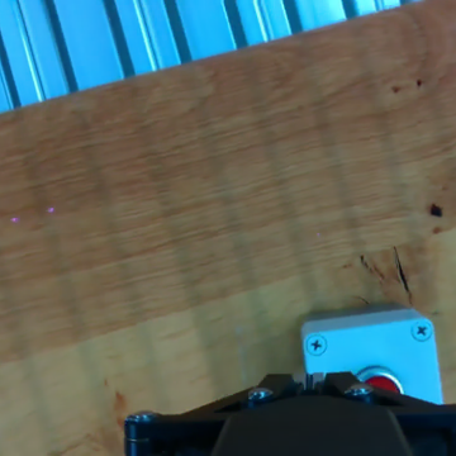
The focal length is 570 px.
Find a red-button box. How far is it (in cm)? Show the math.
Pixel: (366, 357)
Endpoints: (301, 327), (437, 358)
Size in the image = √((437 - 301)² + (358 - 327)²) = 139 px
Real size ≈ 8.0 cm
Distance = focal length × real size / size in the image = 570 × 8.0 / 139 = 32.8 cm
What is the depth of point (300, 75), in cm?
40.3
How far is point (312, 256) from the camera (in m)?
0.404
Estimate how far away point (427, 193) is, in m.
0.408
